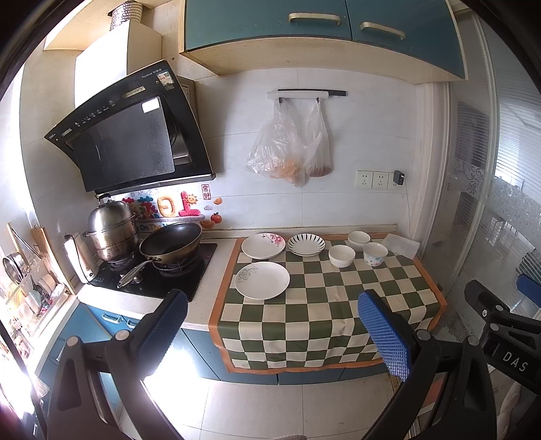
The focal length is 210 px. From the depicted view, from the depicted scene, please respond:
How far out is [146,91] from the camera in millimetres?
474

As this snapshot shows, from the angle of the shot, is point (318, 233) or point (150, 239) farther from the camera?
point (318, 233)

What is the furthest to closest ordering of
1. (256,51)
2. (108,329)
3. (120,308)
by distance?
(108,329) → (120,308) → (256,51)

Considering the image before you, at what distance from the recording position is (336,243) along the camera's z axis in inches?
38.20

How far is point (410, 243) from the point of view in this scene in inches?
33.98

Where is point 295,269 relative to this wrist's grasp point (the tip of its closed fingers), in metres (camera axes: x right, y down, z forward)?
(0.097, 0.133, 0.700)

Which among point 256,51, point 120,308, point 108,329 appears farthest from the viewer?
point 108,329

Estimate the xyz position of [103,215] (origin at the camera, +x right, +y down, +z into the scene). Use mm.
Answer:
(-779, -60, 731)

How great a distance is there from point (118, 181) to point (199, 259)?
1.743 feet

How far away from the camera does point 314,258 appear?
88.6 centimetres

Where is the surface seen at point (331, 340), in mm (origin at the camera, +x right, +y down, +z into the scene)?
(197, 369, 595)

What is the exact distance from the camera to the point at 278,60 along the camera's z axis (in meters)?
0.557

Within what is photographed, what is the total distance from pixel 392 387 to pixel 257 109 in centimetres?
167.7

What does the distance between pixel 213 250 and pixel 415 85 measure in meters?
1.291

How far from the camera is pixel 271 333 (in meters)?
0.589

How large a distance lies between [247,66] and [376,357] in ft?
4.197

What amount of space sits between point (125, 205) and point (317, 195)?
3.164ft

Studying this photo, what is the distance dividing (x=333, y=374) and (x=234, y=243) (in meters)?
0.854

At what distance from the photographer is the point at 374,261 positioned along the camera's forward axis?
0.780 metres

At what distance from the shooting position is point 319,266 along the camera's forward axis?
835mm

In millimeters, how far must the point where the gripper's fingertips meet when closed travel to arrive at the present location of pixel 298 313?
563

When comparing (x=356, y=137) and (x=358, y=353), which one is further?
(x=356, y=137)

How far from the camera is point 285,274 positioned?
30.64 inches

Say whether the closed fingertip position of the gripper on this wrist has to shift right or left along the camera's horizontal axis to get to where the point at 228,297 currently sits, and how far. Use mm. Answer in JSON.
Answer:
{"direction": "left", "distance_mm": 155}

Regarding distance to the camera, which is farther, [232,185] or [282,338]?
[232,185]

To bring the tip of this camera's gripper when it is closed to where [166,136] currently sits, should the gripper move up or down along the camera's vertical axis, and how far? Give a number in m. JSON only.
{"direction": "up", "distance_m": 0.360}

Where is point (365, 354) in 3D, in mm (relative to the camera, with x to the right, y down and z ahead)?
(367, 493, 645)
